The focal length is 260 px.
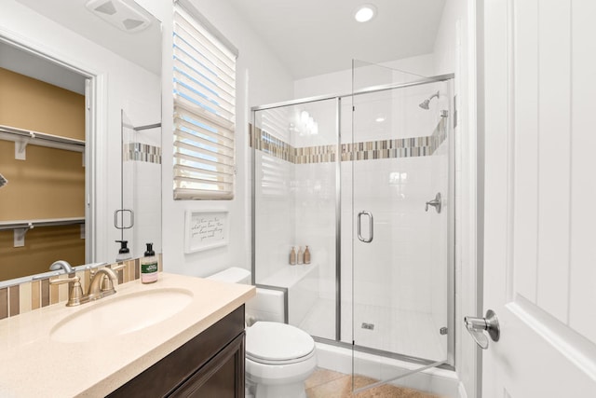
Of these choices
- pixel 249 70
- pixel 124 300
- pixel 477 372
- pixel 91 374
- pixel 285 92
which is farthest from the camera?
pixel 285 92

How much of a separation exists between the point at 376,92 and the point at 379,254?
1119mm

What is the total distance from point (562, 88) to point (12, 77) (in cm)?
134

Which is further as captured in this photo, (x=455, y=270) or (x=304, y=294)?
(x=304, y=294)

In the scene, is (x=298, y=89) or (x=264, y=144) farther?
(x=298, y=89)

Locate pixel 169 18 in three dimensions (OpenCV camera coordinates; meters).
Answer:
(-0.69, -0.97, 1.37)

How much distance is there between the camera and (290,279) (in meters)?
2.26

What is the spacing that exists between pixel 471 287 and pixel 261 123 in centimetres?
190

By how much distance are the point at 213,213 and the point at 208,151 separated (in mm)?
406

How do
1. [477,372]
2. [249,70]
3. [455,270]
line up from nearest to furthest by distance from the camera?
[477,372], [455,270], [249,70]

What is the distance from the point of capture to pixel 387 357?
1.65 meters

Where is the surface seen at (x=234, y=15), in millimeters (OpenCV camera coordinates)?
(-480, -1380, 1919)

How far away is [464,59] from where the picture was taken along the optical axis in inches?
57.3

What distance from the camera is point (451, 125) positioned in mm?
1666

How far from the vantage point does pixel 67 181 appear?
0.90 meters

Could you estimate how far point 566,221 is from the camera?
0.36 m

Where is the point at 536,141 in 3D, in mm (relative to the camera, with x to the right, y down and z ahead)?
(404, -98, 432)

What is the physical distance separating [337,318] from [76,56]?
7.35 ft

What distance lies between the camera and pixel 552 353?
386 millimetres

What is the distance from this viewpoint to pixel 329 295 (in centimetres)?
236

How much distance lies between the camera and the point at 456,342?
161cm

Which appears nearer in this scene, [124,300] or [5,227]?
[5,227]

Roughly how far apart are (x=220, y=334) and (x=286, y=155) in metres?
1.90
